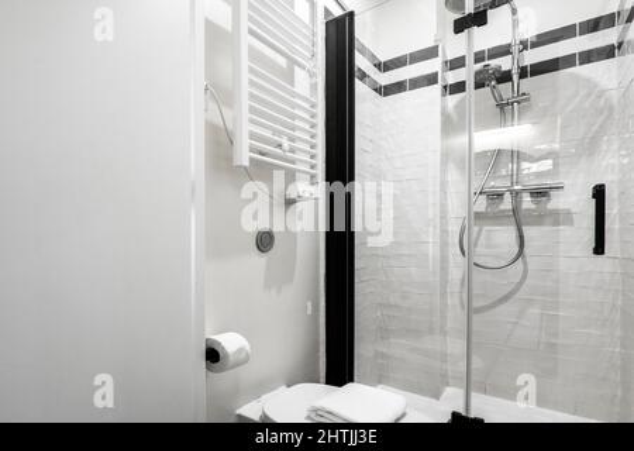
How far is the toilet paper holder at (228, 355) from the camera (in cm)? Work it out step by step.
Endpoints: (205, 352), (251, 352)
Actual size ≈ 14.1 cm
Apparent size = 251 - 205 = 46 px
Focal length ≈ 370 px
Distance = focal length * actual size / apparent size = 370 * 14.1 / 46 = 113.4 cm
